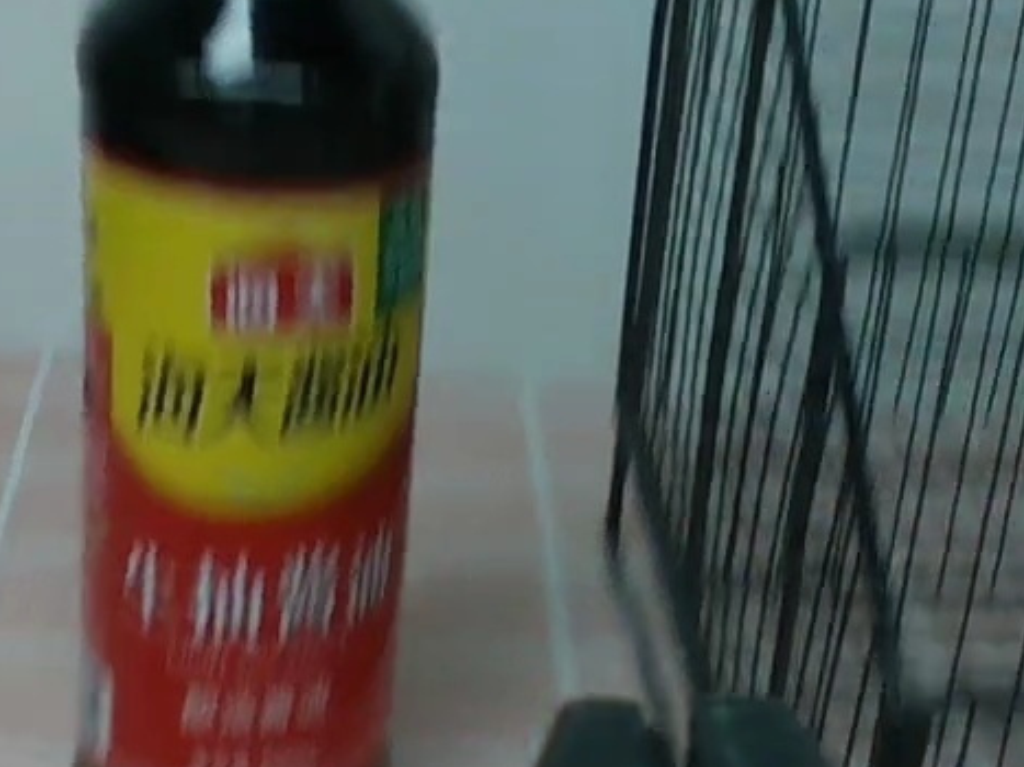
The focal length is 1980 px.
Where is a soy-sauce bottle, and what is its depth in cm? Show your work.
Position in the image: (244, 369)
Edges: (85, 231), (429, 234)
Apparent size = sqrt((429 - 85)^2 + (234 - 231)^2) = 344 px
Actual size ≈ 5.8 cm
Depth = focal length * actual size / apparent size = 1980 * 5.8 / 344 = 33.4 cm
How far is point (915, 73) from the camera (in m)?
0.584
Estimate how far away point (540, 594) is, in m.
0.550
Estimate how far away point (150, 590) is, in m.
0.358
